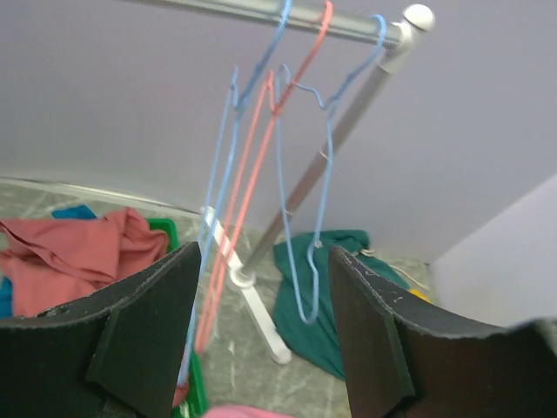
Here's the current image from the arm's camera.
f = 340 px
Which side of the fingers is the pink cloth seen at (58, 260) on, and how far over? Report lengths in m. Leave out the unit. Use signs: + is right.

-0.299

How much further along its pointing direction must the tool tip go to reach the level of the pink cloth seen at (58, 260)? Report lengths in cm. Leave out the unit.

15.9

